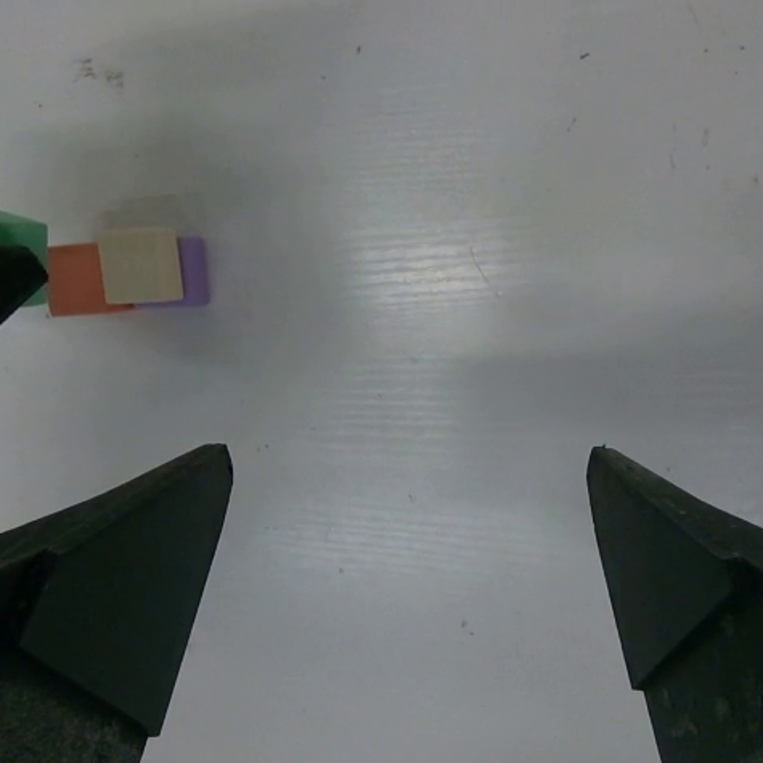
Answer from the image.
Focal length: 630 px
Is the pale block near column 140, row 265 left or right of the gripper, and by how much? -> 11.2 centimeters left
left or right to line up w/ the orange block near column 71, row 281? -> Left
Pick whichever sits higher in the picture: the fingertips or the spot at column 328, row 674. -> The fingertips
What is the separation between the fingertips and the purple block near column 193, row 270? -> 16.9 centimeters
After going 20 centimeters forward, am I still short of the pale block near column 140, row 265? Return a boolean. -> False
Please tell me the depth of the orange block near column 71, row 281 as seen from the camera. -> 26.2 centimeters
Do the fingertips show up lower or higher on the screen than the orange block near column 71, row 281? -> Lower
